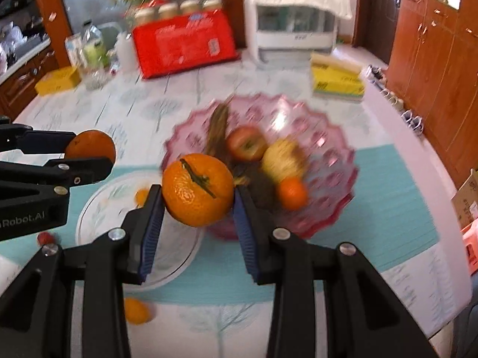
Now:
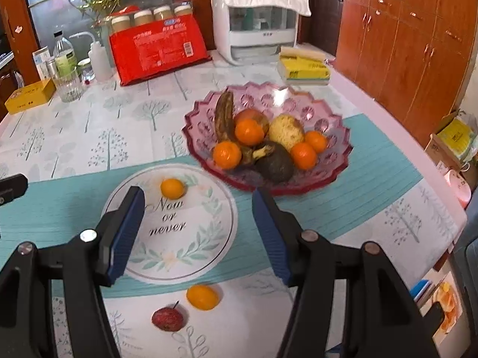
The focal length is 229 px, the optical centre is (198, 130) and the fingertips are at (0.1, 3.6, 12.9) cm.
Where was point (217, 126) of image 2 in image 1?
[207, 142]
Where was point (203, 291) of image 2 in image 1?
[135, 306]
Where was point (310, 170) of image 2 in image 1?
[295, 212]
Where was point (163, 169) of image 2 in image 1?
[149, 175]
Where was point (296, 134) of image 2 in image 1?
[290, 165]
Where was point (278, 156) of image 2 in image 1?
[257, 190]
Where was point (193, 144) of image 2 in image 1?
[171, 159]
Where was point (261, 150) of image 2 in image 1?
[240, 179]
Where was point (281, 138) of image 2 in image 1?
[272, 168]
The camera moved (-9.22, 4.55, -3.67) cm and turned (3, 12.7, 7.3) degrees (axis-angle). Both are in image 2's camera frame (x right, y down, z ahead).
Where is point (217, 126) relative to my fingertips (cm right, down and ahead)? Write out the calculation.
Match in image 1: (207, 142)
Lens distortion: small
Corrected for the turn = (207, 142) rotated by (-3, -12.7, -7.3) degrees = (158, 156)
Disparity in x = 158 − 217 = -59 px
Pixels from centre = 158 − 198 = -40 px
Depth = (focal length × move right − pixels from centre × move ahead) / disparity = (229 × (-9.22) − (-40) × (-3.67)) / (-59) = (-2111.38 − 146.8) / (-59) = -2258.18 / (-59) = 38.3 cm
Right of the camera = (x − centre x) × depth / focal length = (217 − 198) × 38.3 / 229 = 3.2 cm
Down from the camera = (y − centre y) × depth / focal length = (126 − 130) × 38.3 / 229 = -0.7 cm
From the fingertips = (right, down, depth) − fingertips = (3.2, -0.7, 38.3) − (0.1, 3.6, 12.9) = (3.1, -4.3, 25.4) cm
Between the fingers? no
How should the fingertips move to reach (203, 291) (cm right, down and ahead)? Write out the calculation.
Match in image 1: (135, 306)
Lens distortion: too large to triangulate
Depth by eye ≈ 20.6 cm
Right of the camera ≈ 0.6 cm
Down from the camera ≈ 17.6 cm
From the fingertips = (right, down, depth) − fingertips = (0.6, 17.6, 20.6) − (0.1, 3.6, 12.9) = (0.5, 14.0, 7.7) cm
Between the fingers? no
